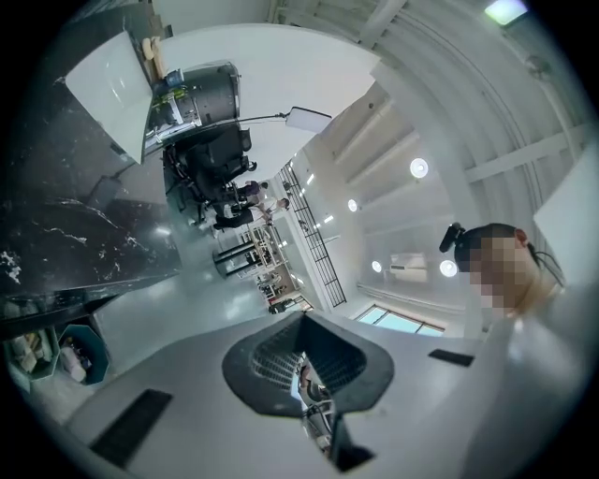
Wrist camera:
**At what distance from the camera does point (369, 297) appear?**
Close to 6294 mm.

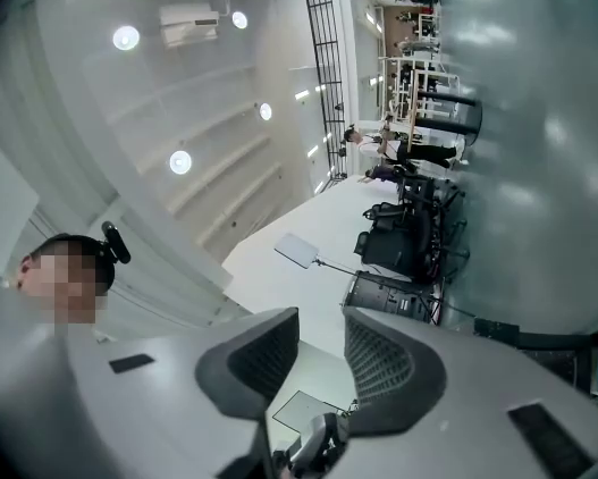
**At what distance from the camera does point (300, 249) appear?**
Close to 1822 mm.

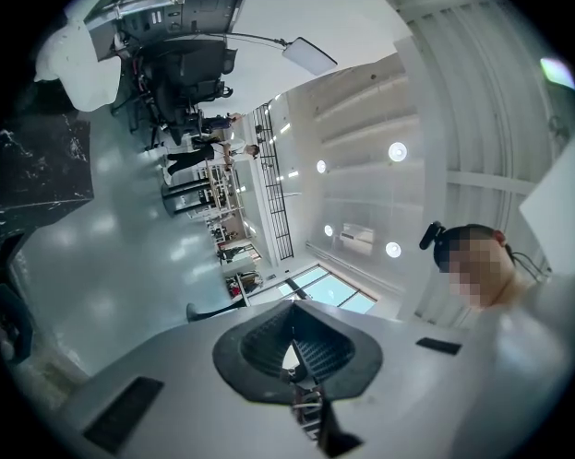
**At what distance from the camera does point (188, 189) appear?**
Close to 1899 mm.

